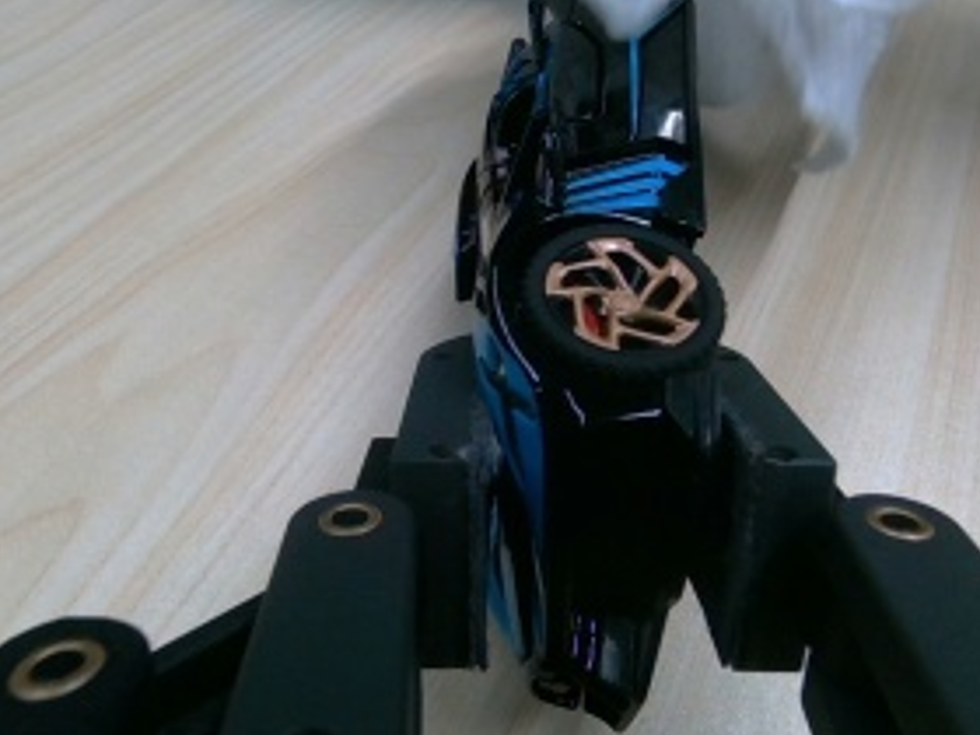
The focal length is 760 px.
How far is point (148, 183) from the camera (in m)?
0.19
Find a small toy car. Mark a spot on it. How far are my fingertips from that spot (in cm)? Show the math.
Where the fingertips would meet: at (575, 397), depth ≈ 11.4 cm
Small toy car: at (586, 281), depth ≈ 8.3 cm
Forward = object depth − fingertip depth = 8.3 − 11.4 = -3.1 cm
Right of the fingertips ≈ -0.1 cm
Down from the fingertips ≈ -1.5 cm
Total distance = √(forward² + right² + down²) = √((-3.1)² + (-0.1)² + (-1.5)²) = 3.4 cm
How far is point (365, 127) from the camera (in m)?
0.21
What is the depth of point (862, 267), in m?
0.18
